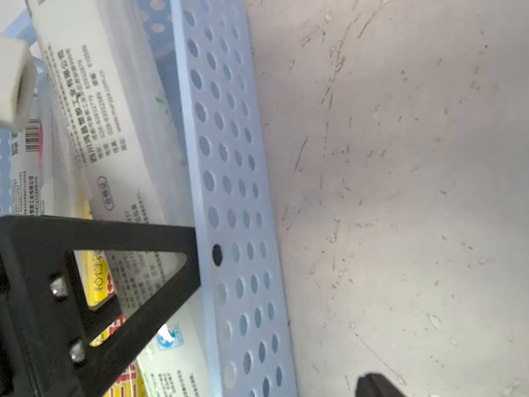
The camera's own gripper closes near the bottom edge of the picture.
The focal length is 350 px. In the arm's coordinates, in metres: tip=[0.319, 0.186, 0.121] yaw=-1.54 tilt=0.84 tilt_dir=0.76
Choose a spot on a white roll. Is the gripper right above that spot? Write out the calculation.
White roll: at (103, 108)
Where the gripper would land: (342, 325)
Error right in the image: about -0.064 m
Error up in the image: about 0.091 m
Image right, in the arm's axes = (cos(yaw), sin(yaw)) = (cos(-1.54), sin(-1.54)) = (0.031, -1.000)
Image up, in the arm's axes = (-sin(yaw), cos(yaw)) = (1.000, 0.031)
Move = error right * image right + error up * image up = -0.064 * (0.031, -1.000) + 0.091 * (1.000, 0.031) = (0.089, 0.067) m
Target = tip + move = (0.319, 0.186) + (0.089, 0.067) = (0.408, 0.253) m
Distance to move = sqrt(0.089^2 + 0.067^2) = 0.111 m
Lined up (within 0.02 m)? 0.111 >= 0.02, so no
